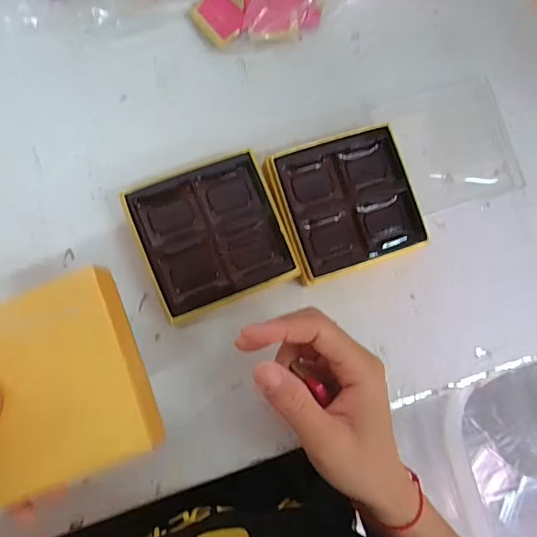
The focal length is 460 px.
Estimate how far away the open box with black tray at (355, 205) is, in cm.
34.3
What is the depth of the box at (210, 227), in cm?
32.9
